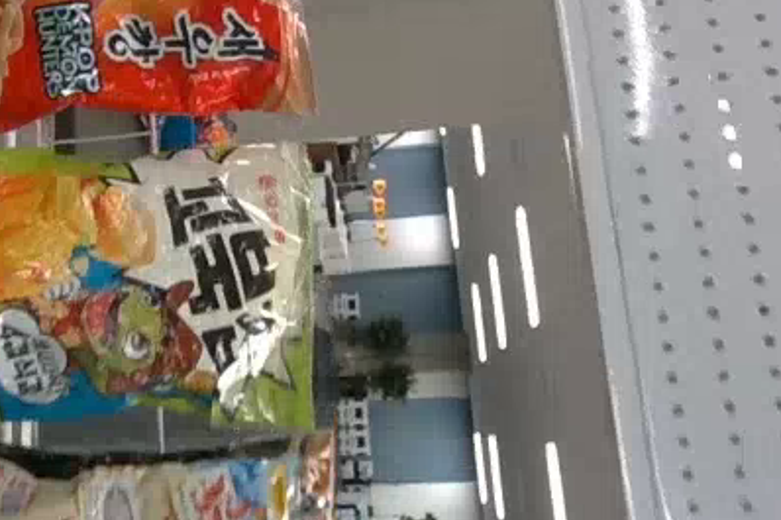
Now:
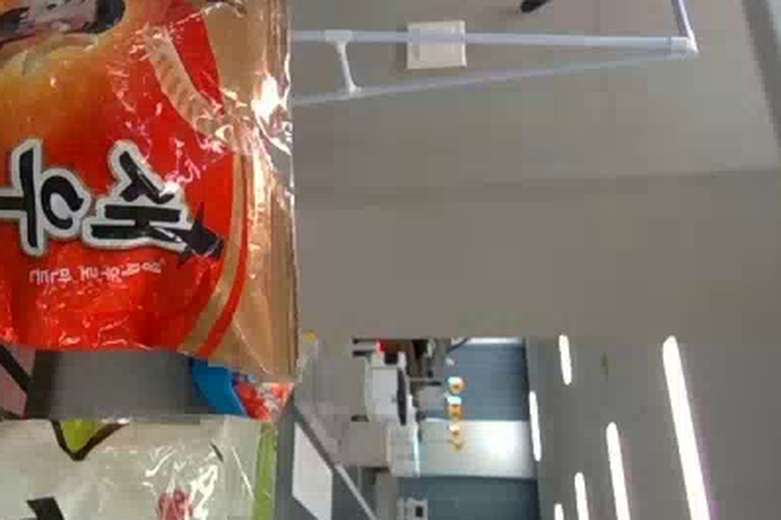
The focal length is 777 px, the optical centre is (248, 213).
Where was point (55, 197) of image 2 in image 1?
[199, 38]
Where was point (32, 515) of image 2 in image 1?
[210, 184]
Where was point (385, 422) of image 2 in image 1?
[317, 228]
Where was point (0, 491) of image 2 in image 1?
[195, 176]
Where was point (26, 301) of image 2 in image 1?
[188, 90]
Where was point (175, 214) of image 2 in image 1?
[256, 42]
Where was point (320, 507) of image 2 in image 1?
hidden
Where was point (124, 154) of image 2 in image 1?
[229, 14]
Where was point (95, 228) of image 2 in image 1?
[219, 52]
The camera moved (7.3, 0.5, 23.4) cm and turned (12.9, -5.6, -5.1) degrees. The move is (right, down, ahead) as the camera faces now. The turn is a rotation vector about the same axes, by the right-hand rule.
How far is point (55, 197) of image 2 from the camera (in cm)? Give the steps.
In image 1: (199, 38)
Lens distortion: small
Corrected for the turn = (199, 38) rotated by (-12.9, 5.6, 5.1) degrees = (283, 216)
Disparity in x = 283 − 55 = 228 px
Pixels from centre = 283 − 248 = 35 px
Depth = (focal length × move right − pixels from centre × move ahead) ÷ disparity = (777 × 7.3 − 35 × 23.4) ÷ 228 = (5672.1 − 819) ÷ 228 = 4853.1 ÷ 228 = 21.3 cm
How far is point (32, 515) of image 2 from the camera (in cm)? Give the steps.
In image 1: (210, 184)
Lens distortion: small
Corrected for the turn = (210, 184) rotated by (-12.9, 5.6, 5.1) degrees = (281, 361)
Disparity in x = 281 − 32 = 249 px
Pixels from centre = 281 − 248 = 33 px
Depth = (focal length × move right − pixels from centre × move ahead) ÷ disparity = (777 × 7.3 − 33 × 23.4) ÷ 249 = (5672.1 − 772.2) ÷ 249 = 4899.9 ÷ 249 = 19.7 cm
